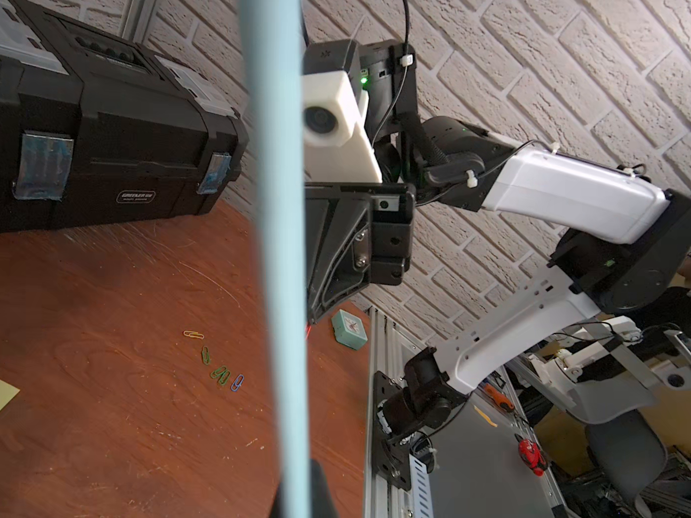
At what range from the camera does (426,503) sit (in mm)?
496

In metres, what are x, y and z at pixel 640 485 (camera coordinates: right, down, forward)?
(1.088, 0.796, 1.345)

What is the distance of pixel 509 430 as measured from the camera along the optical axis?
84.4cm

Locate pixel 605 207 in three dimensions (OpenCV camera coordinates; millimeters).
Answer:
(248, -45, 362)

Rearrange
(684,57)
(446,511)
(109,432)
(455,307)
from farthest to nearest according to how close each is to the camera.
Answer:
1. (455,307)
2. (684,57)
3. (446,511)
4. (109,432)

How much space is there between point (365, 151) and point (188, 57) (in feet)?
1.997

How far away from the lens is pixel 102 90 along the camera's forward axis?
0.339 metres

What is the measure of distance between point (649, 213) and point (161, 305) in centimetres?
54.8

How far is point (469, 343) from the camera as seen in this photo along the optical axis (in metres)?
0.486

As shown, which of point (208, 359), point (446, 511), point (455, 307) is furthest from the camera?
point (455, 307)

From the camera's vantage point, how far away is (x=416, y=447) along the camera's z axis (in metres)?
0.558

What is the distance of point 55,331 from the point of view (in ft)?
1.009

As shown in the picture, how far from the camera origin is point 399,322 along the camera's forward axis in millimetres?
840

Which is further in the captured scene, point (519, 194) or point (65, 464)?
point (519, 194)

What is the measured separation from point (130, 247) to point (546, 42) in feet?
2.326

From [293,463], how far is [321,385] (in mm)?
455

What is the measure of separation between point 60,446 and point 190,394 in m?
0.128

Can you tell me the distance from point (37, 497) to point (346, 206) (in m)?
0.317

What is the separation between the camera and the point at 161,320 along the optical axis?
1.313 feet

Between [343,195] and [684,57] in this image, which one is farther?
[684,57]

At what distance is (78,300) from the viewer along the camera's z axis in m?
0.345

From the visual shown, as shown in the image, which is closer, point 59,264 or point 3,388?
point 3,388

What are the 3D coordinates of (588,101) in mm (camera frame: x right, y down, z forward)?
(397, -242, 629)
